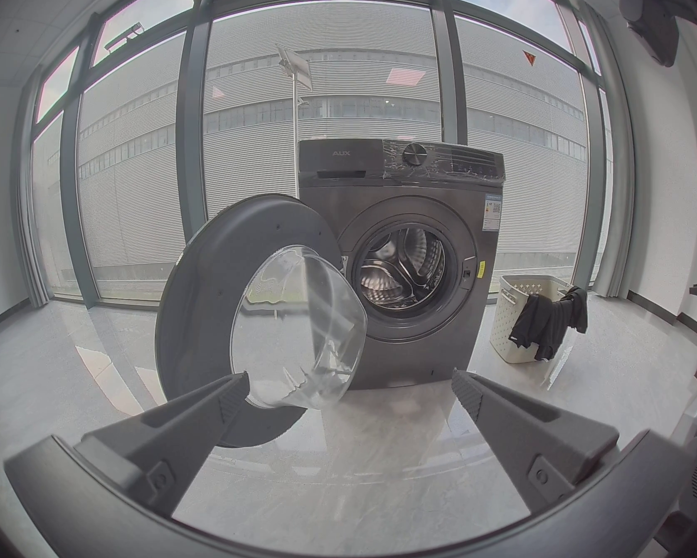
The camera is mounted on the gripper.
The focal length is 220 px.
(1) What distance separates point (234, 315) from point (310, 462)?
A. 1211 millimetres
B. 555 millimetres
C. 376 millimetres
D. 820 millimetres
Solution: B.
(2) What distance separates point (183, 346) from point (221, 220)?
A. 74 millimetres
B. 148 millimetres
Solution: B.
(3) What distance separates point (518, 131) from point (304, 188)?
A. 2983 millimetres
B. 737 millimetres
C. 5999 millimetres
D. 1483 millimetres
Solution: D.
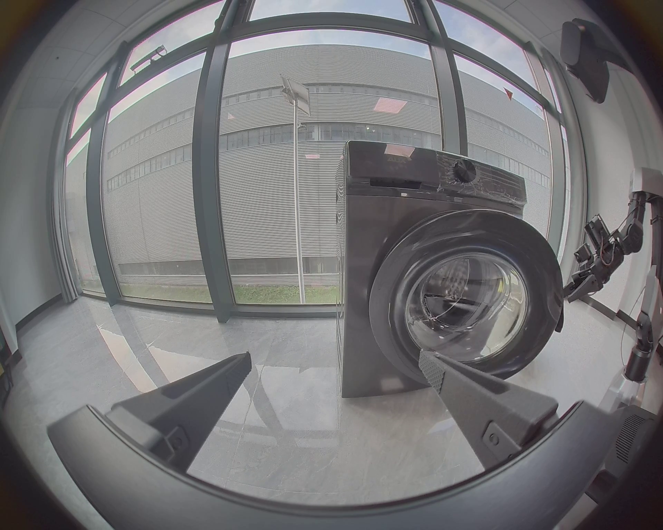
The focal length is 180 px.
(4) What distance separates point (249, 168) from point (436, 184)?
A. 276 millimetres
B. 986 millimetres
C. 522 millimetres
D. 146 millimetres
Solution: B.
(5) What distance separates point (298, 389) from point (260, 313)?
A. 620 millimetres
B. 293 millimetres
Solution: A.
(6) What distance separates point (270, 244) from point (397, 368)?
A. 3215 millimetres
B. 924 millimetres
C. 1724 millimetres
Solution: B.
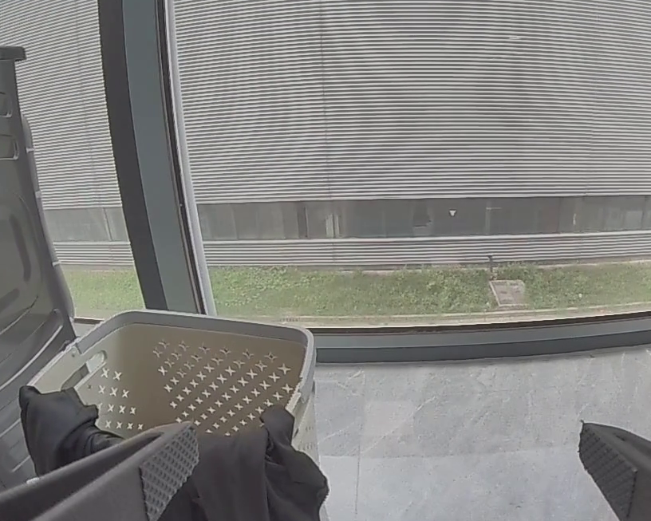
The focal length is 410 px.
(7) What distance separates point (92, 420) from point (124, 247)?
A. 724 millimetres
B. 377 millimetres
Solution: A.
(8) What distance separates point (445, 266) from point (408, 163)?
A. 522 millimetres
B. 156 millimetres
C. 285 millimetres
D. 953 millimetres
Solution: C.
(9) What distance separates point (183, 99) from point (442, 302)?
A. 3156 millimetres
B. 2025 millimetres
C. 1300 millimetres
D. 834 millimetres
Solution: D.
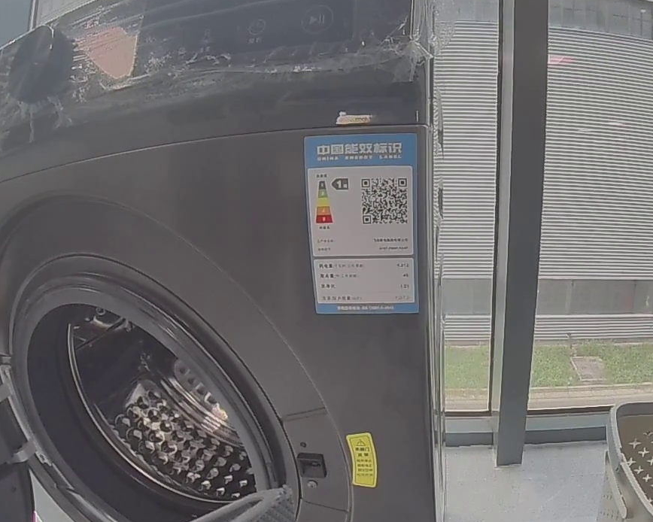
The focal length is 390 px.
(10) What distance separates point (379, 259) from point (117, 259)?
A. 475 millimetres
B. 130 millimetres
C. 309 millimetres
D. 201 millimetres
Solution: D.
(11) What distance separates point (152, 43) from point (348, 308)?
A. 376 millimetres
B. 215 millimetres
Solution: B.
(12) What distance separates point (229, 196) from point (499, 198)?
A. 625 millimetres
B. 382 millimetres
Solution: A.
